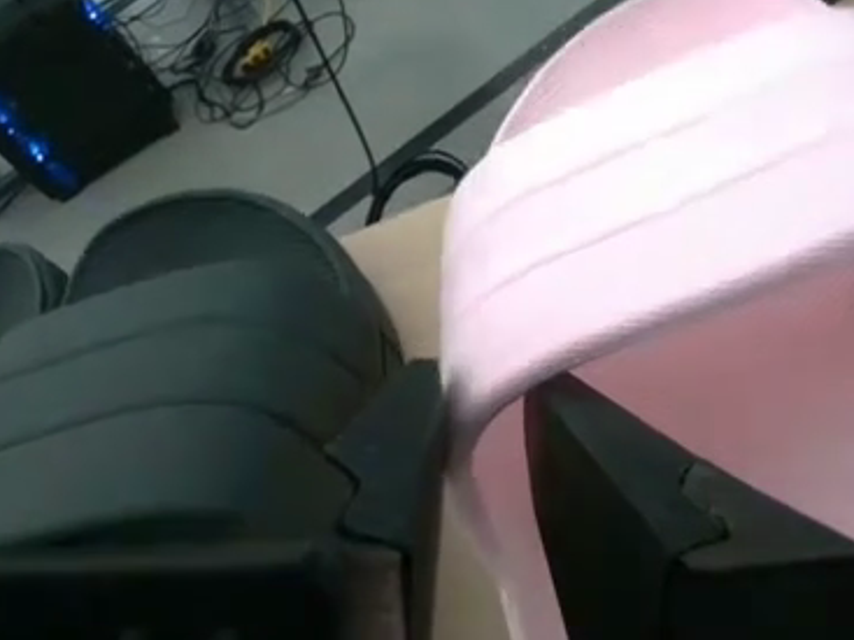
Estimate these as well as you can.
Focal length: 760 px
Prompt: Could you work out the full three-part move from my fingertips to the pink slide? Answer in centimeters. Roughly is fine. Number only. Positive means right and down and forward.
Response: (3, -3, -1)

